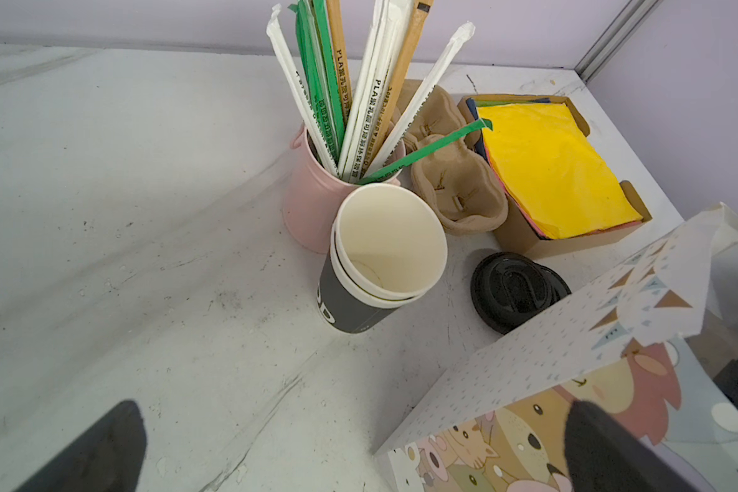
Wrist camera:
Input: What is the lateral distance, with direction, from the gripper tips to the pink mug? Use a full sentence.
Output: Measured left/right from the fingertips, the pink mug sits 0.040 m to the left.
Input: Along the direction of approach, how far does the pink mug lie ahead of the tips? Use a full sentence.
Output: The forward distance from the fingertips along the approach axis to the pink mug is 0.262 m.
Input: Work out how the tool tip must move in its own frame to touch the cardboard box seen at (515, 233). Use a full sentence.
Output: The hand-frame displacement from the fingertips to the cardboard box seen at (515, 233) is 0.177 m to the right, 0.176 m down and 0.349 m forward.
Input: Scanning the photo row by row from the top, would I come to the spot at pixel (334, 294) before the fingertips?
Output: Yes.
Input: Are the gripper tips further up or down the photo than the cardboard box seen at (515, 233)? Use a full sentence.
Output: In the photo, the gripper tips appear further down.
